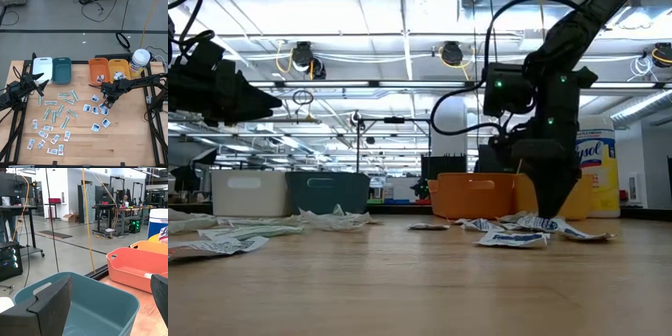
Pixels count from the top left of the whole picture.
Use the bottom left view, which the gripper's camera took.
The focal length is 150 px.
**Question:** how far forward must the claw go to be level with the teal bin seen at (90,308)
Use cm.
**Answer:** Estimated 18.2 centimetres.

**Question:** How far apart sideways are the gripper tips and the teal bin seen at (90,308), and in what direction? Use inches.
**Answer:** 0.9 inches to the left, approximately.

